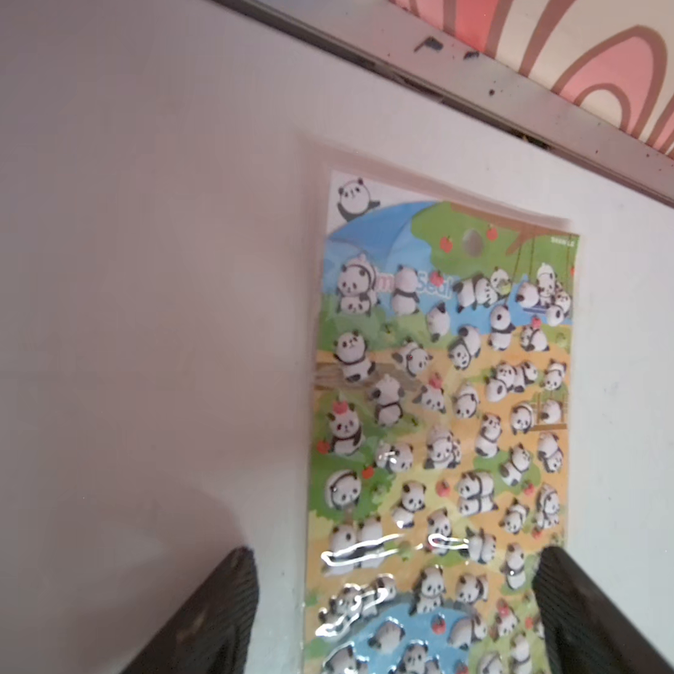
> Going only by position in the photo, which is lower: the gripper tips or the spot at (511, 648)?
The spot at (511, 648)
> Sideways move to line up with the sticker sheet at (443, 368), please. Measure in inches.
Right: 0.6 inches
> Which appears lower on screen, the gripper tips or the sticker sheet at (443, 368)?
The gripper tips
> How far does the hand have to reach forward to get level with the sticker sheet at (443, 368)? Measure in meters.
Approx. 0.046 meters
